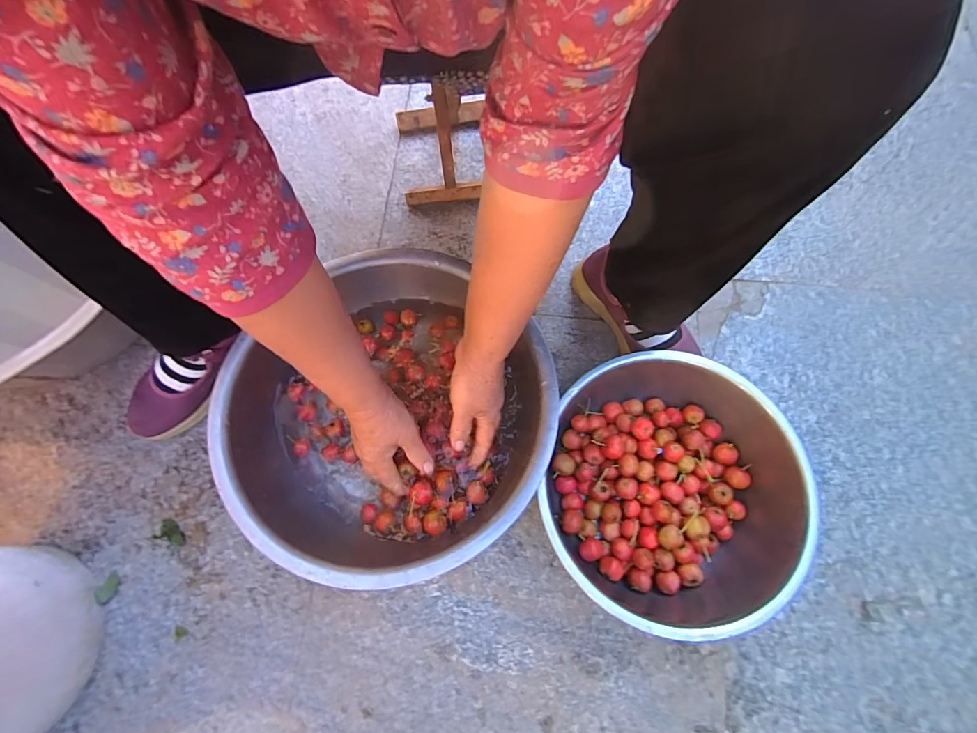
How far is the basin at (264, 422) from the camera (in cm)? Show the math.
Edge pixels: (207, 420), (559, 418)
Real size ≈ 43.4 cm
Size in the image = √((559 - 207)² + (420 - 418)²) = 352 px
Focal length ≈ 410 px
Distance from the camera = focal length × real size / size in the image = 410 × 43.4 / 352 = 50.6 cm
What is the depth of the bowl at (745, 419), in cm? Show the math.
Edge pixels: (678, 353), (678, 641)
Real size ≈ 34.8 cm
Size in the image = 641 - 353 = 288 px
Distance from the camera = focal length × real size / size in the image = 410 × 34.8 / 288 = 49.5 cm
